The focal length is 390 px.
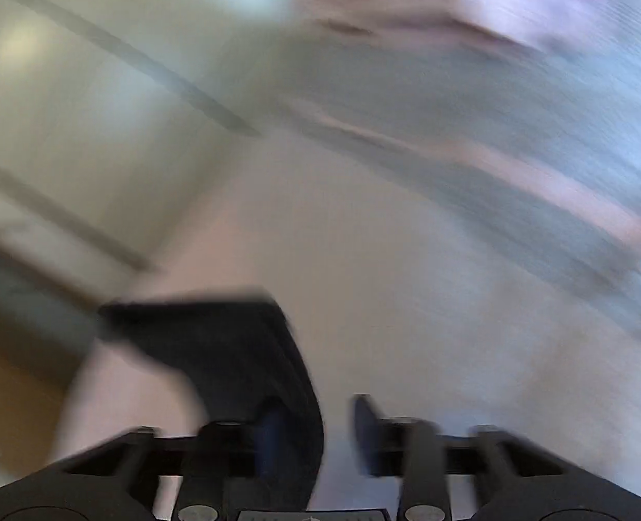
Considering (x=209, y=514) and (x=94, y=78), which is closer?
(x=209, y=514)

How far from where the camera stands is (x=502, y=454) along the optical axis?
7.1cm

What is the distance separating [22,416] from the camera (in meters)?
1.617

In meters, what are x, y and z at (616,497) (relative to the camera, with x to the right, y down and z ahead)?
(0.056, 0.041, 0.045)

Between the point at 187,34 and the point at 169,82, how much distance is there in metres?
0.256

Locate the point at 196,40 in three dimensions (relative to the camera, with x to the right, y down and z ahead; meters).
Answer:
(-0.566, -1.051, 1.533)

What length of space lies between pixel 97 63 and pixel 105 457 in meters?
2.088

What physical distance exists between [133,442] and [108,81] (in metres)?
2.061

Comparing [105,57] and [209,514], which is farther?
[105,57]

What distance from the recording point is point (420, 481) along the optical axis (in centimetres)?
6.3

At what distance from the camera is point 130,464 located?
0.215 ft

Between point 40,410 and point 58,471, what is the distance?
8.230 feet

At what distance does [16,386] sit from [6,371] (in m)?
0.135

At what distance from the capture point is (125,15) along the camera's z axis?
4.591 feet

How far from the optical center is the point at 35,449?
5.028 ft

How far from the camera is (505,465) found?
66mm

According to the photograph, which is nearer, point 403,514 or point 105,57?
point 403,514

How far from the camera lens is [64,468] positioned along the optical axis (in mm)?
59

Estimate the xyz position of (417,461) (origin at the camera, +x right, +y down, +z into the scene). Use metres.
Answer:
(0.021, 0.041, 0.071)

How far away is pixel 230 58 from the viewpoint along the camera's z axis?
62.82 inches

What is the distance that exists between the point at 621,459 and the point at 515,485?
114 mm
